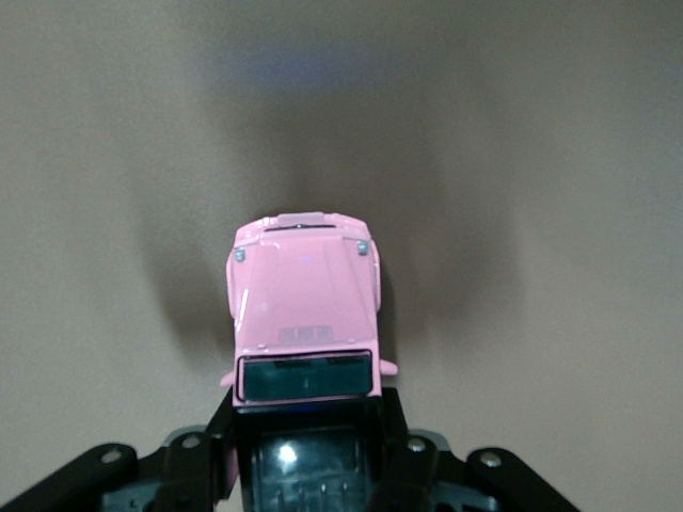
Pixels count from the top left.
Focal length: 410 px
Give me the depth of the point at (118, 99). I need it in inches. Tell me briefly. Seen from the camera, the point at (118, 99) lies at a depth of 6.0 inches.
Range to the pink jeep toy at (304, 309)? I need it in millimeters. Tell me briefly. Measured from the camera, the pink jeep toy at (304, 309) is 134 millimeters away.
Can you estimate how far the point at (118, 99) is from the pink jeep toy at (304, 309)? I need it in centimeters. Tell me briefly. From the pink jeep toy at (304, 309) to the point at (118, 99) it is 10.7 centimeters.
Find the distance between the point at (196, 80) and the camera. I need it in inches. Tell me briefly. In camera coordinates, the point at (196, 80) has a depth of 6.1 inches.
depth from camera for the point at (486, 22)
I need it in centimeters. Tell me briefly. The point at (486, 22) appears at a camera distance of 15.6 centimeters.
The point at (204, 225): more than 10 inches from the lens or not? no
